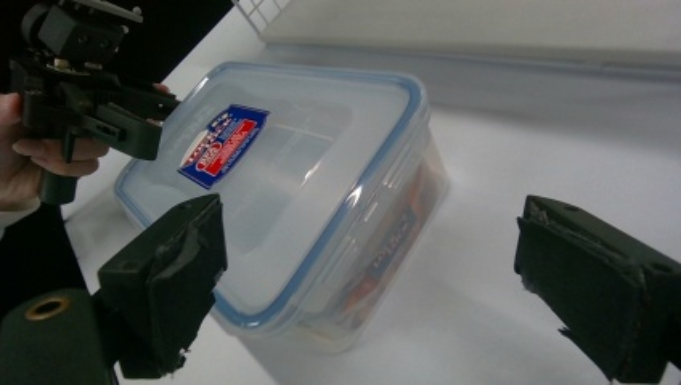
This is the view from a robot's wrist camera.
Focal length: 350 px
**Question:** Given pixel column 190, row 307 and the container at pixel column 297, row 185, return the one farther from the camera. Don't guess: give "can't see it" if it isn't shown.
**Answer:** container at pixel column 297, row 185

